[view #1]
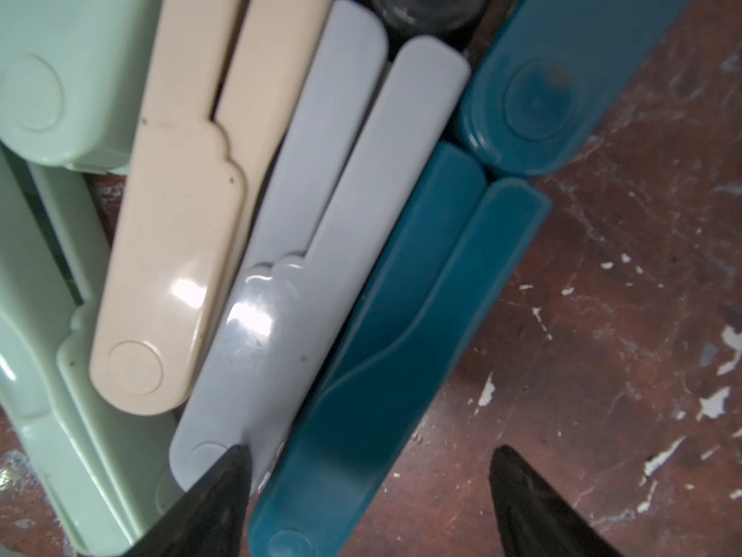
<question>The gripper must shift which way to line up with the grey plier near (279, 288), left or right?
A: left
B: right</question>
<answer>A</answer>
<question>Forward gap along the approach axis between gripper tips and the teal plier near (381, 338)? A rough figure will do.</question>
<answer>1 centimetre</answer>
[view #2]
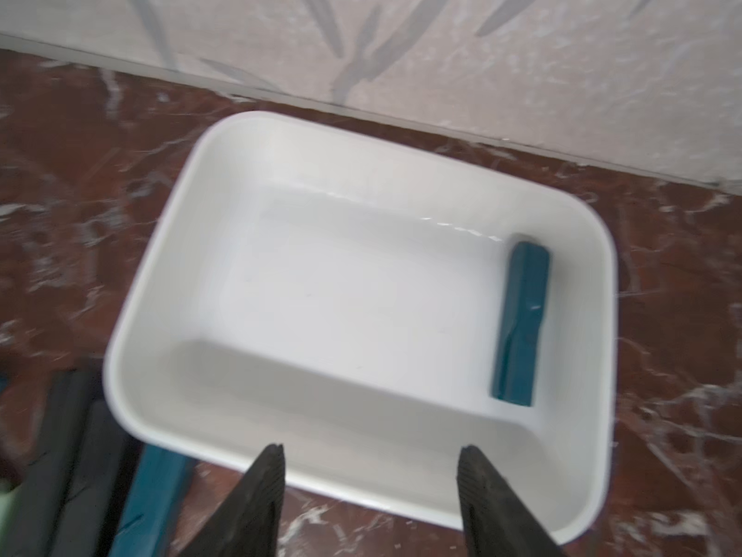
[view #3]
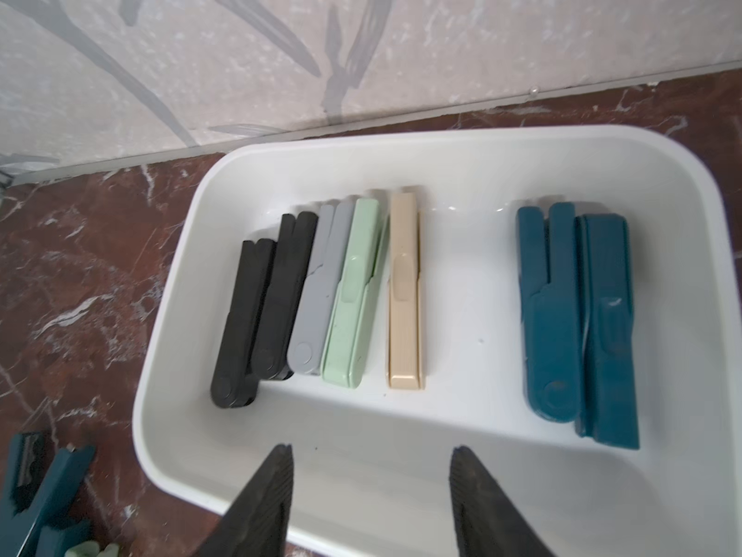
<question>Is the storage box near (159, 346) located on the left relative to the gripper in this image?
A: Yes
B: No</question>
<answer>A</answer>
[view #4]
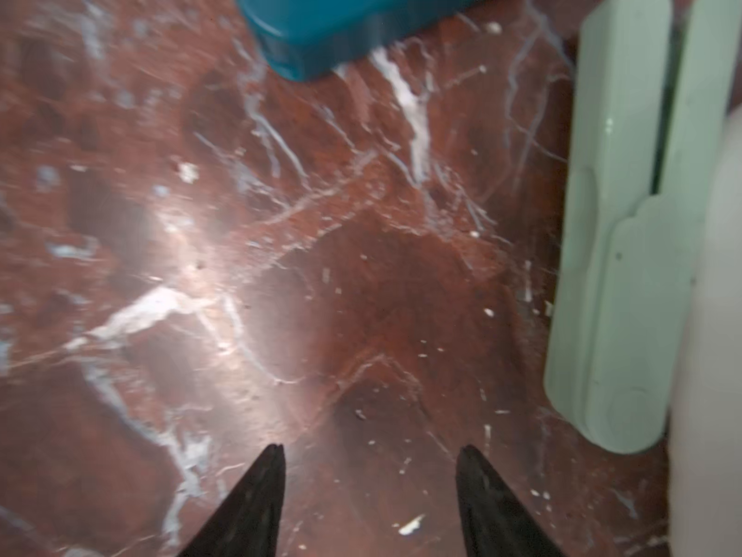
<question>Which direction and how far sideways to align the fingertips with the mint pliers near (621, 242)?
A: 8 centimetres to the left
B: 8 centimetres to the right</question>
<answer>B</answer>
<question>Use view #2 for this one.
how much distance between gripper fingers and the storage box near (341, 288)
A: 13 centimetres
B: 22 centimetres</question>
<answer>B</answer>
